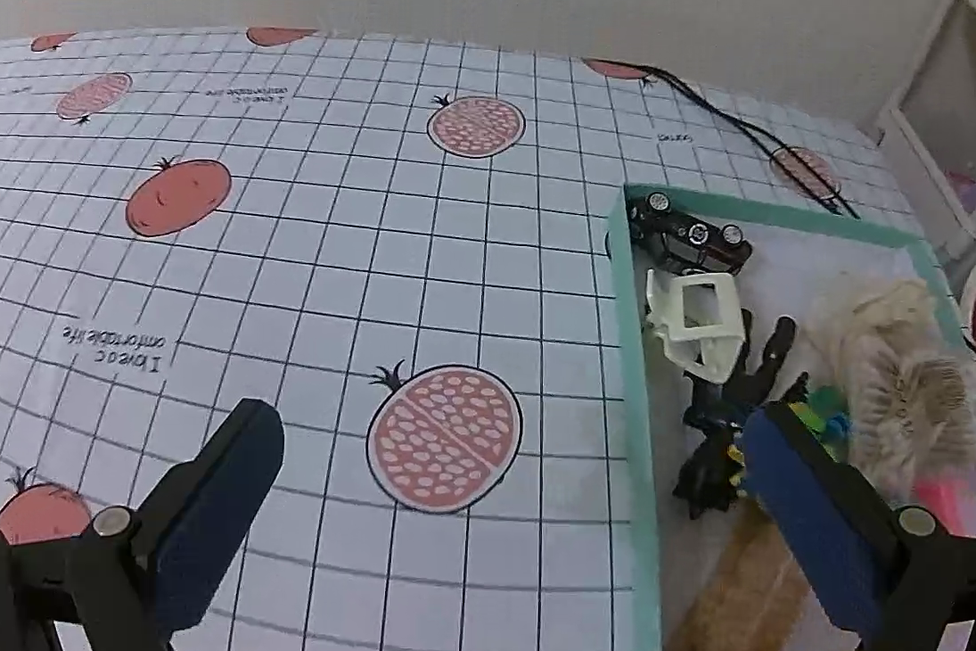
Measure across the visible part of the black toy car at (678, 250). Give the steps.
Actual size ≈ 3.2 cm
Opposite edges: (670, 271), (694, 217)
Apparent size = sqrt((694 - 670)^2 + (271 - 217)^2) = 59 px
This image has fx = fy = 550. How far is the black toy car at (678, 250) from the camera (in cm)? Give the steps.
Depth = focal length * actual size / apparent size = 550 * 3.2 / 59 = 29.8 cm
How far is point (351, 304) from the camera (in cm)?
25.8
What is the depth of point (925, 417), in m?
0.185
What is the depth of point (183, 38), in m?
0.403
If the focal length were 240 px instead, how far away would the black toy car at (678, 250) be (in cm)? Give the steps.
Depth = focal length * actual size / apparent size = 240 * 3.2 / 59 = 13.0 cm
